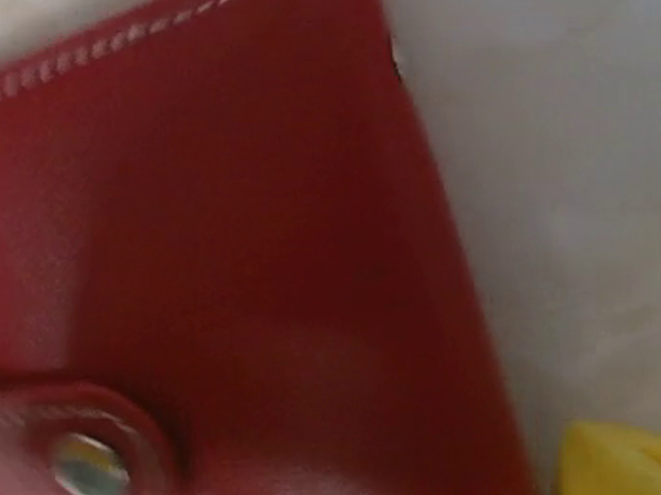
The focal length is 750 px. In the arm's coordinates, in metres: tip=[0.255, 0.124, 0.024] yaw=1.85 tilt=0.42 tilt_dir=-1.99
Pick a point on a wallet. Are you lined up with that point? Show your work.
Wallet: at (229, 396)
Going straight down, the gripper lands at: (270, 452)
Error right in the image ~ -0.005 m
Error up in the image ~ 0.007 m
Image right, in the arm's axes = (cos(yaw), sin(yaw)) = (cos(1.85), sin(1.85)) = (-0.276, 0.961)
Image up, in the arm's axes = (-sin(yaw), cos(yaw)) = (-0.961, -0.276)
Move = error right * image right + error up * image up = -0.005 * (-0.276, 0.961) + 0.007 * (-0.961, -0.276) = (-0.005, -0.007) m
Target = tip + move = (0.255, 0.124) + (-0.005, -0.007) = (0.250, 0.117) m
Distance to move = sqrt((-0.005)**2 + (-0.007)**2) = 0.009 m
Lined up (within 0.02 m)? 0.009 < 0.02, so yes
